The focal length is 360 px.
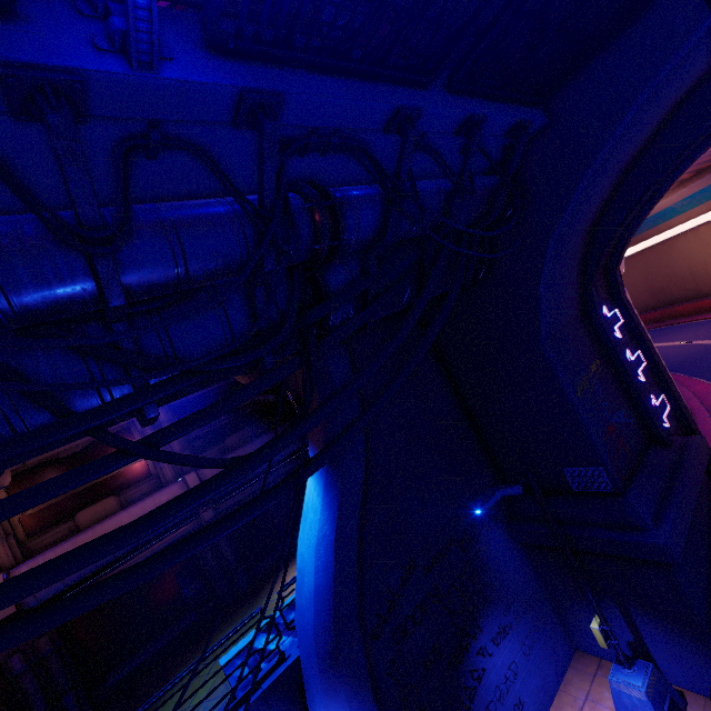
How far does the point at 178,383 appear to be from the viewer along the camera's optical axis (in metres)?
3.70

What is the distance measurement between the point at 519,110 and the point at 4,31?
254 inches

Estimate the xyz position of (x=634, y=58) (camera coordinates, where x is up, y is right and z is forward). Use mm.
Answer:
(4578, 4304, 5477)

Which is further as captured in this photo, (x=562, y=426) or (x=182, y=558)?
(x=562, y=426)

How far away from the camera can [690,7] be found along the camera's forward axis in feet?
16.1

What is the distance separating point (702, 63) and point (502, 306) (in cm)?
506

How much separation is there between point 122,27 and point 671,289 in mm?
47073

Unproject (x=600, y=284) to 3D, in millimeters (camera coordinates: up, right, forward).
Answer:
(2051, 7122, 10336)

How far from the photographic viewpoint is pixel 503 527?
32.2 feet

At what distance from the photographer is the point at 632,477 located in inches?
330

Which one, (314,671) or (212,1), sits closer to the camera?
(212,1)

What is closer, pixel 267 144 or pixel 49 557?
pixel 267 144

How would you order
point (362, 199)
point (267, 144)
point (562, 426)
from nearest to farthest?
point (267, 144)
point (362, 199)
point (562, 426)

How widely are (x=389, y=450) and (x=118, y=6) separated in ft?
26.7

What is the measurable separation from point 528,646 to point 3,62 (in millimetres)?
13117

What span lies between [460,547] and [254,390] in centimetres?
736

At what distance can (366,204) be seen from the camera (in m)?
4.84

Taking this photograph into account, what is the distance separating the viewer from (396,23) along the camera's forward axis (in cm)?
341

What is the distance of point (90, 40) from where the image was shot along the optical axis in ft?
7.66

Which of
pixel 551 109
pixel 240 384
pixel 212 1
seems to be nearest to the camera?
pixel 212 1

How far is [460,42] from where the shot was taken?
13.1ft

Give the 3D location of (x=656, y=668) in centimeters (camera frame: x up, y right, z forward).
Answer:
(-681, 655, 775)

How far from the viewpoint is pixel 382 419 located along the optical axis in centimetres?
880
